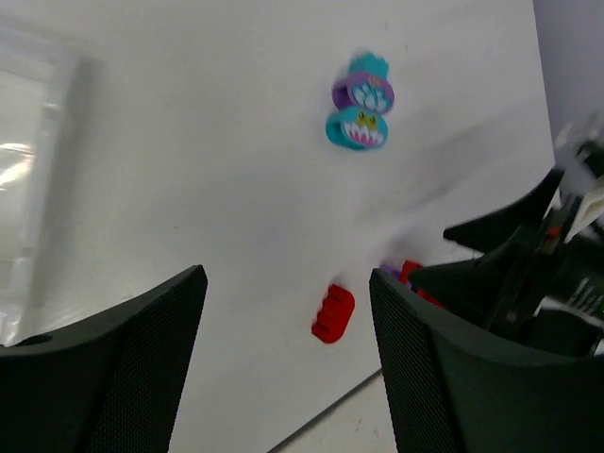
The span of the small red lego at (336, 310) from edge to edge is 32 millimetres.
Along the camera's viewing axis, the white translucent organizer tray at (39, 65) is 274 millimetres out.
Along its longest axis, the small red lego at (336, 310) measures 62 millimetres.
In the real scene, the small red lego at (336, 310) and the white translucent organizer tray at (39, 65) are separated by 336 millimetres, point to point.
